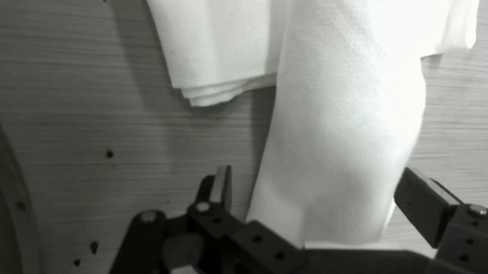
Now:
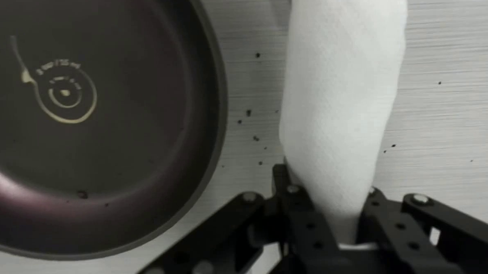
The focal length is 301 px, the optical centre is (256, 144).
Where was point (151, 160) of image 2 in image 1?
out of view
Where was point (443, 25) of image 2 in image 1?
hidden
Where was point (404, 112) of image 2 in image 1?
hidden
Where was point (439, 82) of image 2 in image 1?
hidden
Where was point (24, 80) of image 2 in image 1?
out of view
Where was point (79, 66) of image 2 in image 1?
out of view
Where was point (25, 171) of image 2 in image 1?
out of view
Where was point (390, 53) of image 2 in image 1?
moved
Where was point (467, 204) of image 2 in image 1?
out of view
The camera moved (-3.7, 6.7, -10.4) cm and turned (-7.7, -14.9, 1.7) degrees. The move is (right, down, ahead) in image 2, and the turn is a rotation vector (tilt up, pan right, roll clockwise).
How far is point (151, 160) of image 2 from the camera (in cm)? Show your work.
Match in image 1: out of view, so can't triangulate
Depth ≈ 31.8 cm
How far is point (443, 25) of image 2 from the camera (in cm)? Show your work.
Match in image 1: hidden, so can't triangulate
Depth ≈ 27.7 cm
